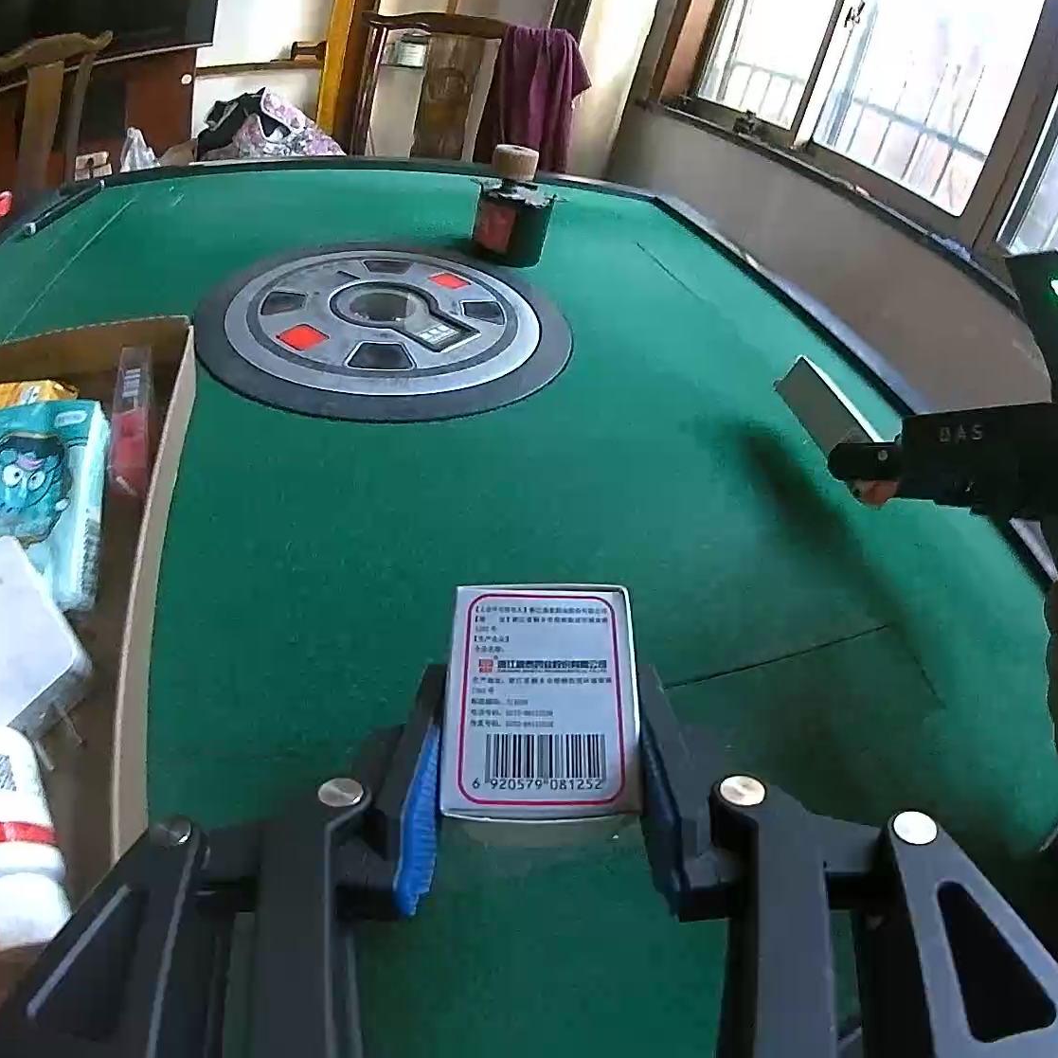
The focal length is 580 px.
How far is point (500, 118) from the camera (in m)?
1.065
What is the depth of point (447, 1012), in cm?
10.6
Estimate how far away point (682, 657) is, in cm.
20.0
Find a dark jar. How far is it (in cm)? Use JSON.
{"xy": [511, 219], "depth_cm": 38.8}
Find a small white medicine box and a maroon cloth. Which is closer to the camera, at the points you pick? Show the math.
Small white medicine box: at (544, 702), depth ≈ 9.4 cm
Maroon cloth: at (539, 96), depth ≈ 101.5 cm
Depths: 9.4 < 101.5
Closer: small white medicine box
